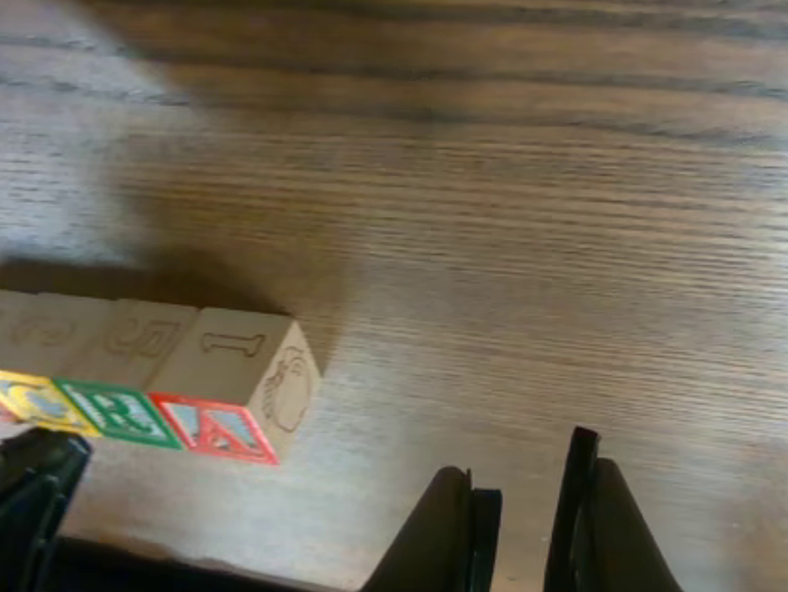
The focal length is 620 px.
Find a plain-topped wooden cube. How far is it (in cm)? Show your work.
Location: (61, 324)
Opposite edges: (31, 421), (48, 293)
Span in the image = √((48 − 31)² + (421 − 293)²) = 129 px
Physical span ≈ 3.9 cm
Depth = focal length × physical span ÷ span in the image = 620 × 3.9 ÷ 129 = 18.7 cm
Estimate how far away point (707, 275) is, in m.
0.132
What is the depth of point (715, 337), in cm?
14.4
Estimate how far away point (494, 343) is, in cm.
16.3
